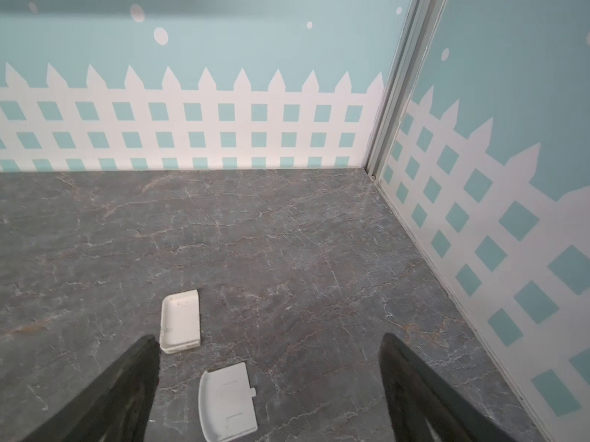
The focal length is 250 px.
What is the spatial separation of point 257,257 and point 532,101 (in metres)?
0.330

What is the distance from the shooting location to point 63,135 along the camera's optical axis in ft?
1.329

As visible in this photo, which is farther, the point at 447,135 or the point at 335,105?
the point at 335,105

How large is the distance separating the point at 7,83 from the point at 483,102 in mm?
689

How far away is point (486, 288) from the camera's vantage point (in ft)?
1.083

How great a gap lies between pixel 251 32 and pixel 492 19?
0.306 m

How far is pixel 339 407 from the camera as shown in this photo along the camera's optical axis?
22.5 cm

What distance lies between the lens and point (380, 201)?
440 millimetres

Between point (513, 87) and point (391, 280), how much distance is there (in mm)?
236

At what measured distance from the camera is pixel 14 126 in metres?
0.379

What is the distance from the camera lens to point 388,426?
0.221m

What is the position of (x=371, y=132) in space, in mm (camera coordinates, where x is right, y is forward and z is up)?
(150, 514, 168)

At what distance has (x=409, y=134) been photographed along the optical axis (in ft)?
1.486

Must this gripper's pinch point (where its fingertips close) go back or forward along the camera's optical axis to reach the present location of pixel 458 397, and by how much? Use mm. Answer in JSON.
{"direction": "back", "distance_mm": 24}

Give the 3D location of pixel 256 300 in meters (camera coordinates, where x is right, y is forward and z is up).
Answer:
(-0.046, 0.282, -0.084)

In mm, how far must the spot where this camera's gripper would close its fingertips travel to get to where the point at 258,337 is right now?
174

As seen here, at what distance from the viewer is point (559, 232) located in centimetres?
25.7

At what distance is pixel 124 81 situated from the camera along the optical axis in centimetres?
37.4

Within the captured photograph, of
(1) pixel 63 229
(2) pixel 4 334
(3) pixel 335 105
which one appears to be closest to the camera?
(2) pixel 4 334

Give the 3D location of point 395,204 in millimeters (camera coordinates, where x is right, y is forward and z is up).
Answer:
(191, 506, 30)

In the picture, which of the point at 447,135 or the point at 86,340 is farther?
the point at 447,135

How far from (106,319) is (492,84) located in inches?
19.46

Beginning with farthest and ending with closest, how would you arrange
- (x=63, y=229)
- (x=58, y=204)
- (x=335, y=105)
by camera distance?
(x=335, y=105)
(x=58, y=204)
(x=63, y=229)

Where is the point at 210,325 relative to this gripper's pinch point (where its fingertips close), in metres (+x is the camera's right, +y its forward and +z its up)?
(-0.078, 0.160, -0.056)

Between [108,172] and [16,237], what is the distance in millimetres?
160

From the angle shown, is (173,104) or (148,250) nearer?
(148,250)

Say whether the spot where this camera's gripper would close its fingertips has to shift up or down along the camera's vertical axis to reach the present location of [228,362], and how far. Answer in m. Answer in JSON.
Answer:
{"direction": "down", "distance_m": 0.078}
